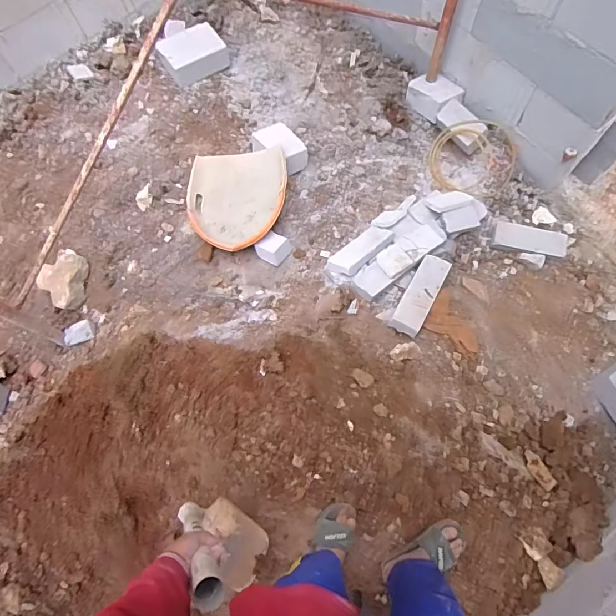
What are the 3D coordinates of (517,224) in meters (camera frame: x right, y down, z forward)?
(0.894, -0.354, 1.833)

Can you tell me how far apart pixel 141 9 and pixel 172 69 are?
1.449 feet

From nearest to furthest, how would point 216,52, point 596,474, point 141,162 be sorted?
1. point 596,474
2. point 141,162
3. point 216,52

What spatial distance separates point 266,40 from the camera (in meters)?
2.15

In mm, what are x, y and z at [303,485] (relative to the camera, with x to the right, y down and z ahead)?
(-16, 577, 1352)

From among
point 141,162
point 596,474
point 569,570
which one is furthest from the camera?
point 141,162

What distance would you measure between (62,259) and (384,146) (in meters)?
1.39

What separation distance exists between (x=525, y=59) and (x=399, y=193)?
0.62 metres

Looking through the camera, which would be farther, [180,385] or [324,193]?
[324,193]

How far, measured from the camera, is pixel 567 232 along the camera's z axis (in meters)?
1.83

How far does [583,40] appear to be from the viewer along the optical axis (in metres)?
1.38

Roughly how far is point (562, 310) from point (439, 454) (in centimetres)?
79.6

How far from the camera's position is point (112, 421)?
54.96 inches

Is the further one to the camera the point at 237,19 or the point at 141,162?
the point at 237,19

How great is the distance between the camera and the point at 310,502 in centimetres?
133.6

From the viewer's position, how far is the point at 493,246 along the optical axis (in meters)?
1.79

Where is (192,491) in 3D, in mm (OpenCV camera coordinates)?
(-365, 581, 1314)

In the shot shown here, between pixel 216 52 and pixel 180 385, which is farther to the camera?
pixel 216 52

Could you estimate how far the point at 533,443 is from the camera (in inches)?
56.73

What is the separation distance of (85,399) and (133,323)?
0.31 metres

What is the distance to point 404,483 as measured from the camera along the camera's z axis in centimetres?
137.7

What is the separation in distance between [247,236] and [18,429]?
1071mm

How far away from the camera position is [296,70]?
207.7cm
